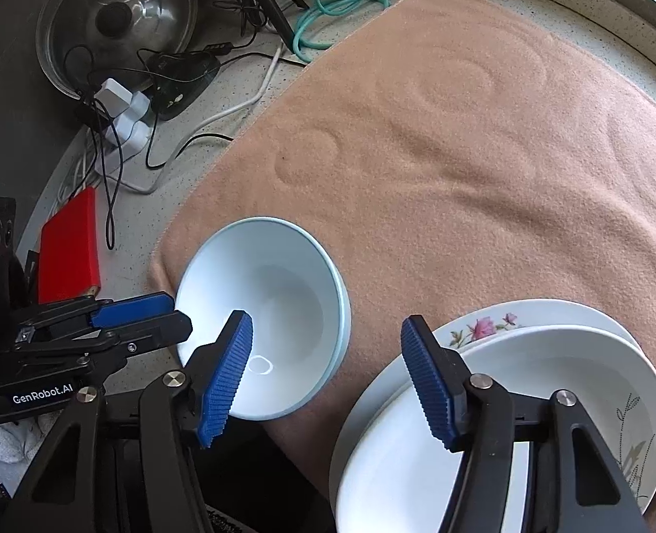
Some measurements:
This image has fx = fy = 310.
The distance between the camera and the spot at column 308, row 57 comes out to 0.314 meters.
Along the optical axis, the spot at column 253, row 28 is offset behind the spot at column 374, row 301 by 0.174 meters.
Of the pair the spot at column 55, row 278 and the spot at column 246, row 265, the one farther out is the spot at column 55, row 278.
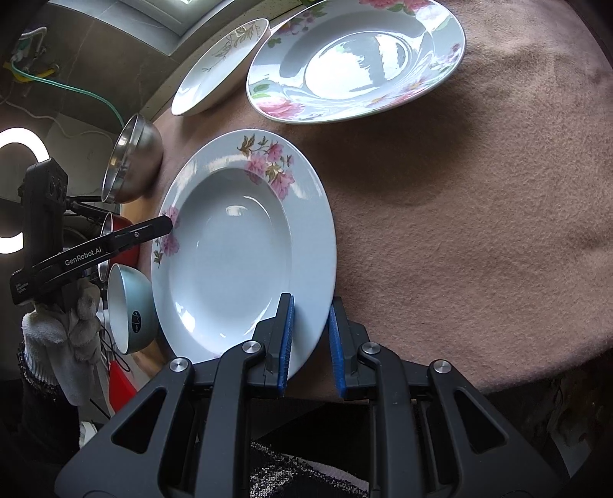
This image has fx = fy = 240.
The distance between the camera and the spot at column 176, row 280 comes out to 0.194 meters.
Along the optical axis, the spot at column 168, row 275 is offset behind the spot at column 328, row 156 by 0.037 meters.
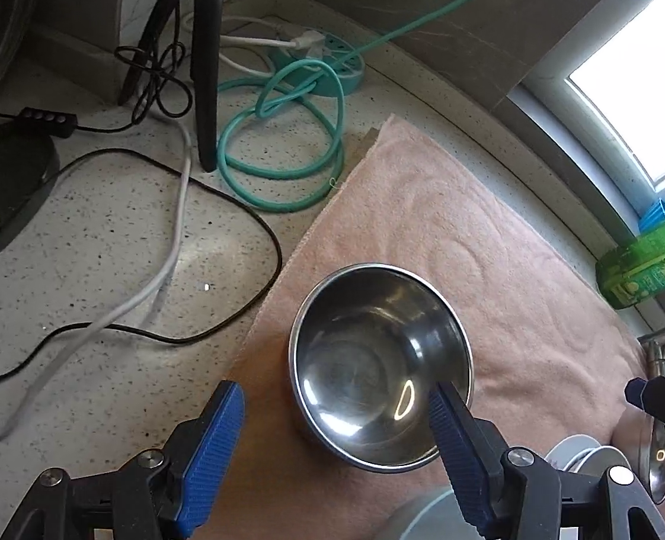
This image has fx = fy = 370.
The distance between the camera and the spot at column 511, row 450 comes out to 0.072 meters.
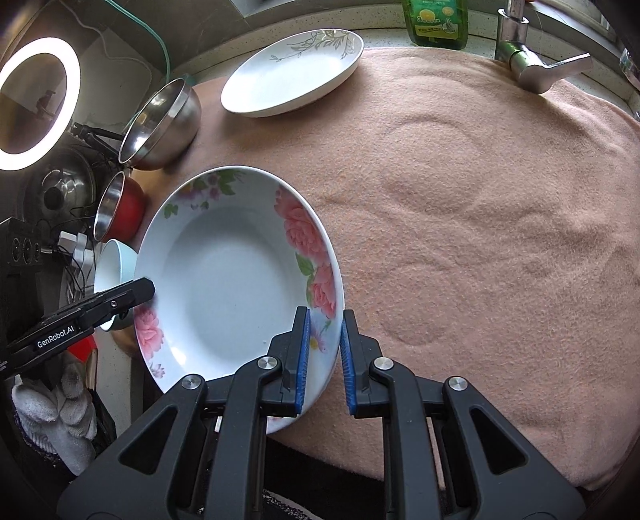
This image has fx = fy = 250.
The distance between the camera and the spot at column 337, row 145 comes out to 0.195 meters.
